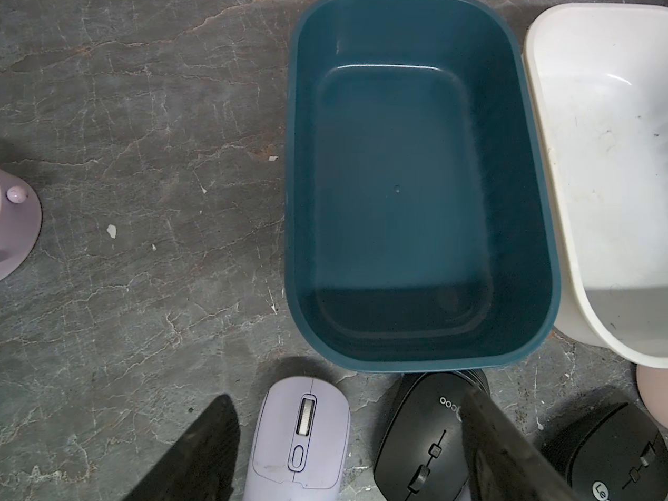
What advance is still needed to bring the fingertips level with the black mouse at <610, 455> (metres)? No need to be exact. 0.07 m
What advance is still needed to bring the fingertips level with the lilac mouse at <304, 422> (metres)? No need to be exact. 0.08 m
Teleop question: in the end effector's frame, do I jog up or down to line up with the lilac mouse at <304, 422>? down
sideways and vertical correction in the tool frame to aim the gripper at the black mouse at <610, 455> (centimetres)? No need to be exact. right 16 cm, then down 14 cm
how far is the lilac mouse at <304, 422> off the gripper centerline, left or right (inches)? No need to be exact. left 1 in
